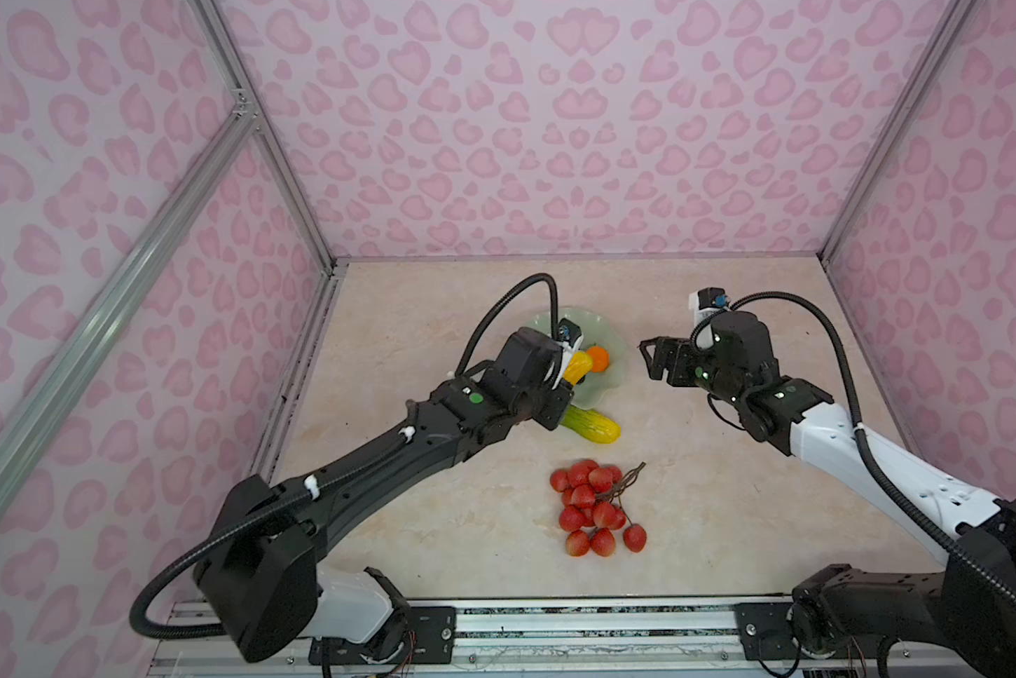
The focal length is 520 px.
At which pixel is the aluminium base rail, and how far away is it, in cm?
(671, 636), 75.8 cm
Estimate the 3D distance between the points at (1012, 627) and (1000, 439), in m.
0.543
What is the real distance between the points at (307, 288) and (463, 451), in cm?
82.3
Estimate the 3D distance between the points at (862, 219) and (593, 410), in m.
0.742
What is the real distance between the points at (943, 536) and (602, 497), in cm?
50.2
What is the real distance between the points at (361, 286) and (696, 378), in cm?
79.4
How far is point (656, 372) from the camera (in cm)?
77.0
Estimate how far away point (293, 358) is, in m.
1.118
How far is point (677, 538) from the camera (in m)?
0.835
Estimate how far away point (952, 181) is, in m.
0.903
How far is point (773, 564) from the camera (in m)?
0.811
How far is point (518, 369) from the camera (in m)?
0.612
